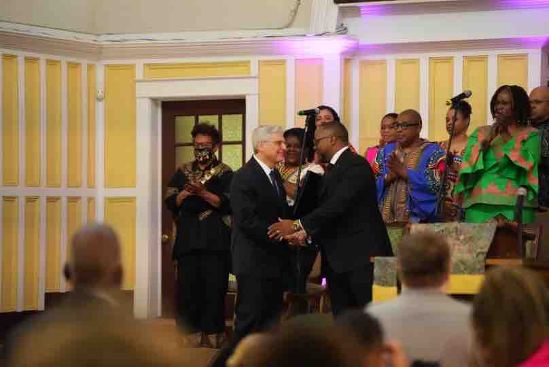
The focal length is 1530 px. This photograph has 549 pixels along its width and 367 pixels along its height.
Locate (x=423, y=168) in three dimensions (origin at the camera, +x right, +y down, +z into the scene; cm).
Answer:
(99, -10, 1018)

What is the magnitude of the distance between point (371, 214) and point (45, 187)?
551 cm

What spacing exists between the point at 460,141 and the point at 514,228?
110 inches

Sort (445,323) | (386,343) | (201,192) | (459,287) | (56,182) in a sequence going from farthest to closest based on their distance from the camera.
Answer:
(56,182) → (201,192) → (459,287) → (445,323) → (386,343)

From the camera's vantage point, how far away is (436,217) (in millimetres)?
9188

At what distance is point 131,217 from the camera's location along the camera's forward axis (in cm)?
1453

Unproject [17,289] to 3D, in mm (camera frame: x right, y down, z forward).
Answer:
(-2301, 945, 13725)

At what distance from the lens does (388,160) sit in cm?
1028

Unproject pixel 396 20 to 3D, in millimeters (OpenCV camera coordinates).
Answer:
(1056, -1414, 13275)

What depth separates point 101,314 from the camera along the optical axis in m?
1.95

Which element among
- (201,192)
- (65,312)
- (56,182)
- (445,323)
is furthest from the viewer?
(56,182)

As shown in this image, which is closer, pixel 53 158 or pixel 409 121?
pixel 409 121

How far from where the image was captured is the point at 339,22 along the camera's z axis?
44.3 ft

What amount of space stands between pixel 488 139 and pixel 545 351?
18.5ft

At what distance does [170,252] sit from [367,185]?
19.1 ft

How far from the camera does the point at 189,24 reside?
14.5 metres

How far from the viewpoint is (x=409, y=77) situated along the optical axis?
13.5m

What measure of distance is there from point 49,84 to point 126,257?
1.79m

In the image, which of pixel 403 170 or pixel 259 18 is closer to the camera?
pixel 403 170

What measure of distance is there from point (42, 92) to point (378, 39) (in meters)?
3.15

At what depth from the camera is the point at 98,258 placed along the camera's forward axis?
3275mm

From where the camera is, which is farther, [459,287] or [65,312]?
[459,287]

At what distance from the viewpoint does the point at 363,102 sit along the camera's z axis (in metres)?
13.6
